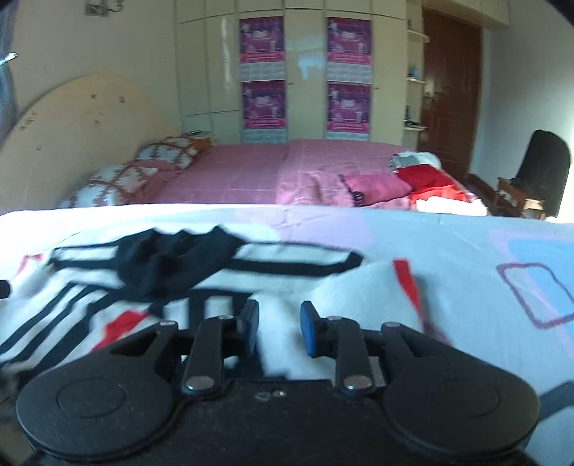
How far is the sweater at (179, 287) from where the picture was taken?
Approximately 0.24 meters.

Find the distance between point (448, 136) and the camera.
Approximately 2.51 meters.

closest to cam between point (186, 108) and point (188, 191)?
Point (188, 191).

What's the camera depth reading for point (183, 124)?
Approximately 2.25 meters.

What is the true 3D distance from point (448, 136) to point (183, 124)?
Approximately 2.90 meters.

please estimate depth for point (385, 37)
Approximately 1.68 meters.

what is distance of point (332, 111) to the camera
Approximately 2.14 meters.

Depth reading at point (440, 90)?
Approximately 2.22 meters.

